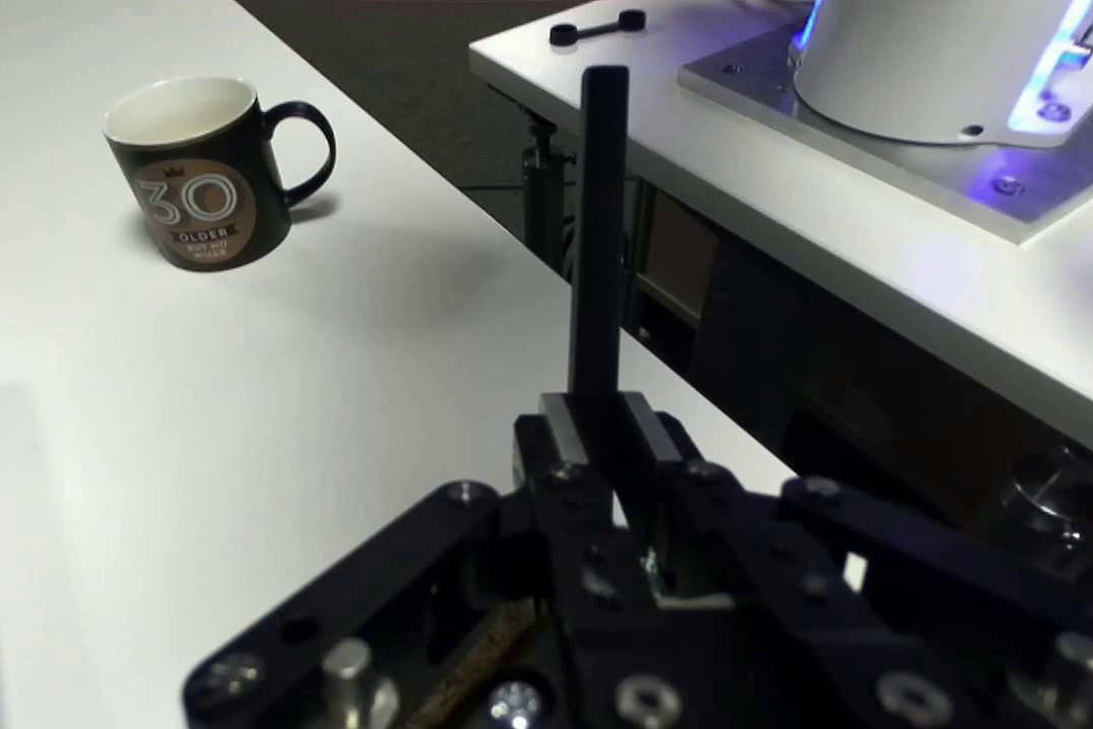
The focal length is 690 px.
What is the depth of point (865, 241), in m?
0.378
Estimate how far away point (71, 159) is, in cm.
56.2
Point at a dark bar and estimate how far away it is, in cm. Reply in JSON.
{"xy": [594, 312], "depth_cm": 16.5}
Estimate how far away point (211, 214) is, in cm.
41.0
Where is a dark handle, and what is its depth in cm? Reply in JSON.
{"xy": [288, 109], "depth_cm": 41.5}
